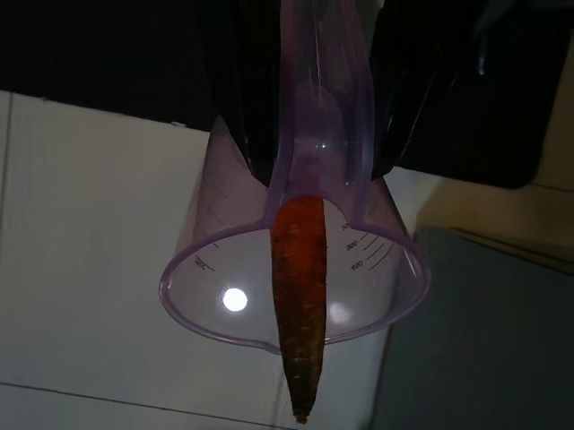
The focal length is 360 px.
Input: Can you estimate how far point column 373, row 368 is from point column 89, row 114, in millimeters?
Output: 747mm
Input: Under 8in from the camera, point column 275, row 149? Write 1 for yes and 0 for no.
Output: 1
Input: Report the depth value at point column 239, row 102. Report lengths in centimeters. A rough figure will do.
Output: 7cm
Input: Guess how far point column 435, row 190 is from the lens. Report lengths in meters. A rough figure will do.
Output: 0.70m
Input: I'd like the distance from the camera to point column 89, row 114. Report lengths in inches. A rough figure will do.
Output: 25in
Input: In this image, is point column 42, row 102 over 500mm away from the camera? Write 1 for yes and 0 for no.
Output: 1
